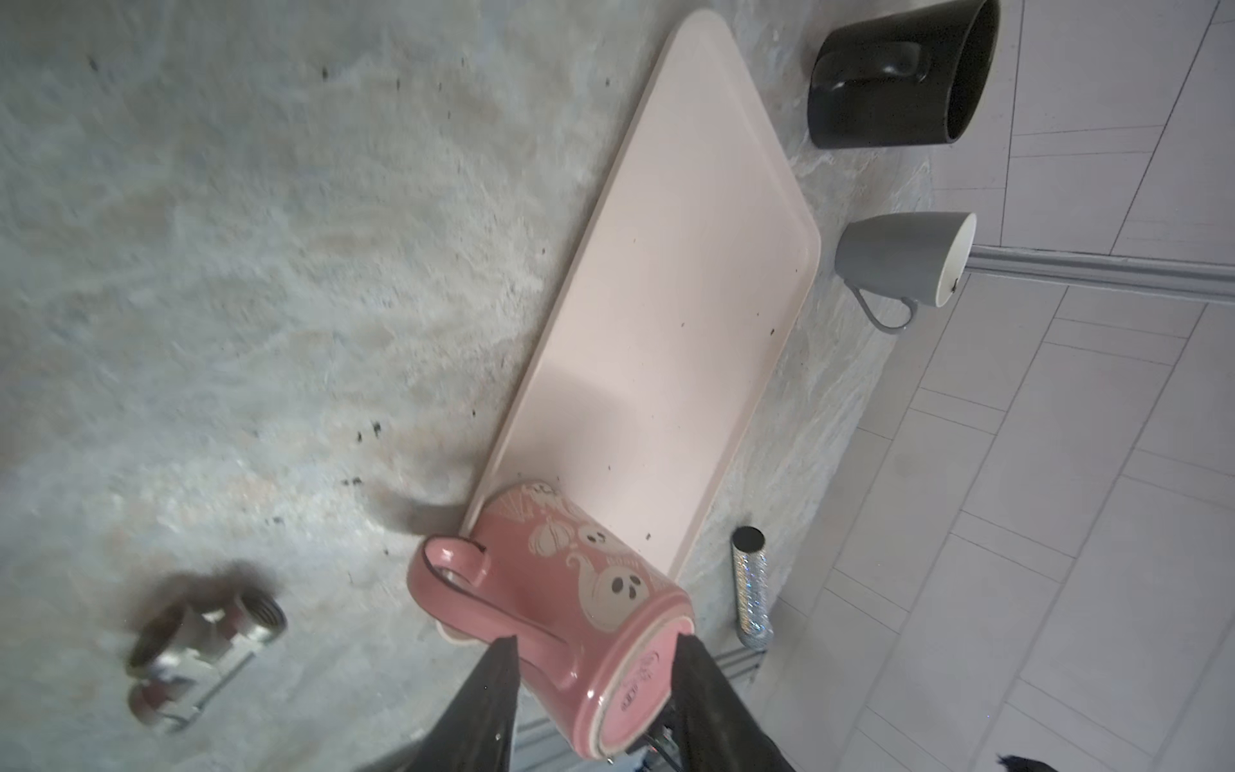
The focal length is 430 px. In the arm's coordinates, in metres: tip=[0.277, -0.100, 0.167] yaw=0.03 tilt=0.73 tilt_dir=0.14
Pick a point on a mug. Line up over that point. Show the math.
Mug: pixel (581, 587)
Spot straight below the gripper: (367, 426)
Gap right in the image ≈ 0.057 m
Gap up in the image ≈ -0.067 m
Image right, in the arm's axes = (cos(yaw), sin(yaw)) = (cos(0.03), sin(0.03)) = (1.000, 0.030)
Image up, in the arm's axes = (-sin(yaw), cos(yaw)) = (-0.030, 1.000)
Move = gap right * image right + gap up * image up = 0.057 * (1.000, 0.030) + (-0.067) * (-0.030, 1.000) = (0.059, -0.065) m
Goal = tip + move = (0.277, -0.100) + (0.059, -0.065) = (0.336, -0.165) m
Length of the move = sqrt(0.059^2 + (-0.065)^2) = 0.088 m
Lined up already (within 0.02 m)? 0.088 >= 0.02, so no
